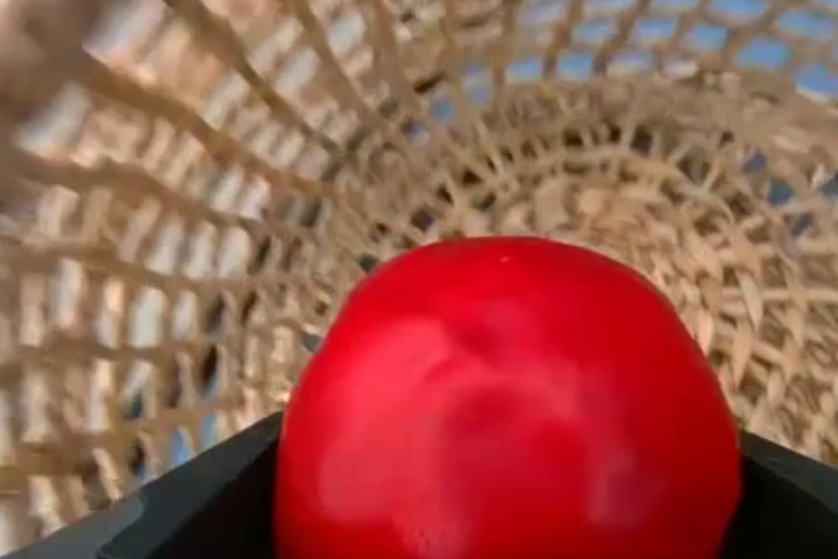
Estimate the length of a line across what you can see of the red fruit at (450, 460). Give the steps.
Physical size ≈ 6.0 cm
Opposite edges: (280, 460), (738, 460)
Size in pixels = 738 - 280 = 458 px
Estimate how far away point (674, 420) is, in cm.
7.7
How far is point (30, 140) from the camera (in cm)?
10.8
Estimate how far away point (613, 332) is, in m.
0.08
